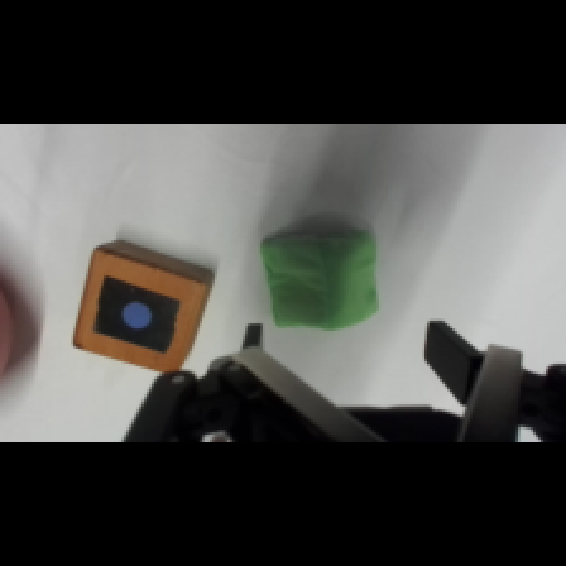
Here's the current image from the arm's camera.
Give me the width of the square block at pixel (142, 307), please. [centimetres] about 8.7 cm
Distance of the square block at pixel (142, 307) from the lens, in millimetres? about 239 mm
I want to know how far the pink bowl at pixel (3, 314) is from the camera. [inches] about 9.6 in
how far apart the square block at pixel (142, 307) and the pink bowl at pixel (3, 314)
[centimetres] about 11.4 cm
